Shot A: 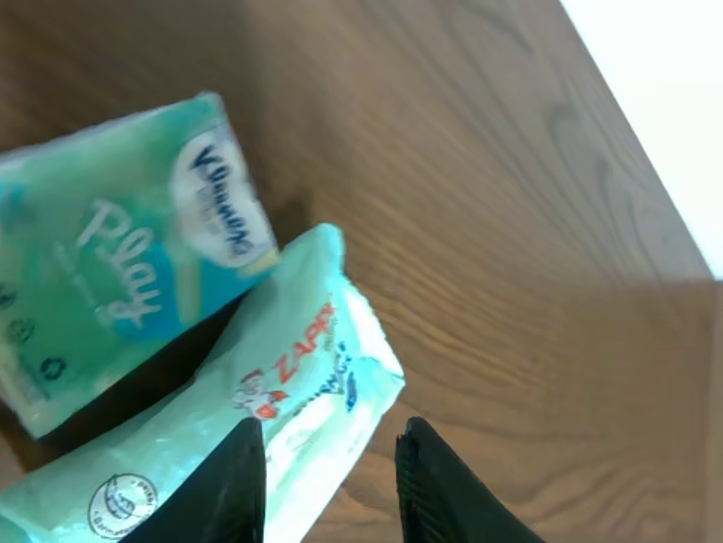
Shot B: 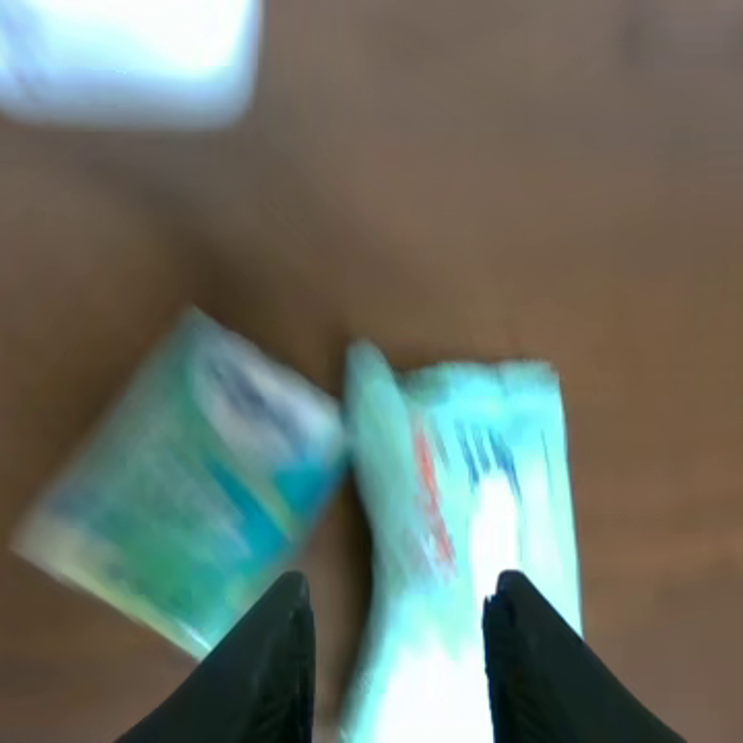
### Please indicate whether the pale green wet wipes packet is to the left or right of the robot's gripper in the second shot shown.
left

